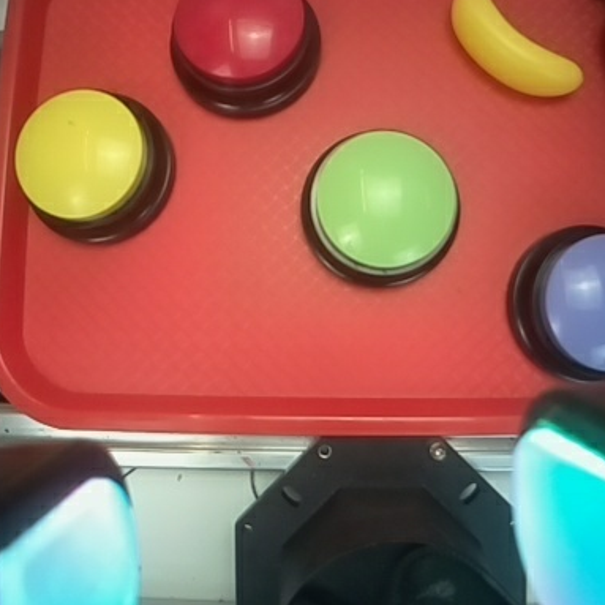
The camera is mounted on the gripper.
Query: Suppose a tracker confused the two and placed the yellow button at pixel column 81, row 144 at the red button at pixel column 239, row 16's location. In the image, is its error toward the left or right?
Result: right
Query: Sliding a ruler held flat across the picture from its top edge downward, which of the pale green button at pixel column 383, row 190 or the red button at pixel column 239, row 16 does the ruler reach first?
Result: the red button
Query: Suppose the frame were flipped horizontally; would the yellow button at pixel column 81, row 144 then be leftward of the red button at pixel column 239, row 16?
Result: no
